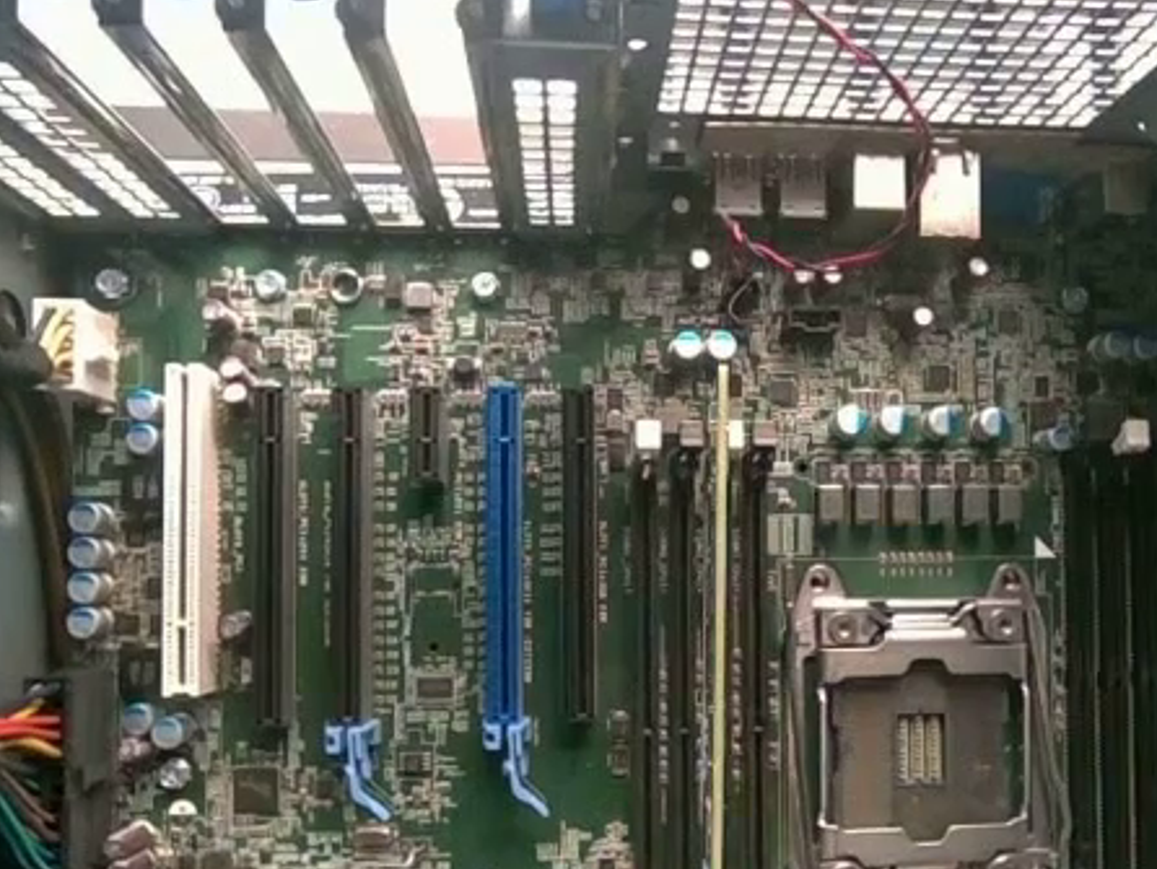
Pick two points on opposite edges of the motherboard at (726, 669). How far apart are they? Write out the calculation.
Actual span ≈ 26.6 cm
Edge pixels: (123, 693), (1079, 655)
Span in the image = √((1079 − 123)² + (693 − 655)²) = 957 px
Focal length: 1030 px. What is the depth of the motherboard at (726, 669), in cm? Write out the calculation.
Depth = focal length × actual span ÷ span in the image = 1030 × 26.6 ÷ 957 = 28.6 cm
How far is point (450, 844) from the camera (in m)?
0.279
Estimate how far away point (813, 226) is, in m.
0.287
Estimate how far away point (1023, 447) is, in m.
0.298
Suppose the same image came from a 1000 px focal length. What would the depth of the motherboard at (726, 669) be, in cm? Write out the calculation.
Depth = focal length × actual span ÷ span in the image = 1000 × 26.6 ÷ 957 = 27.8 cm
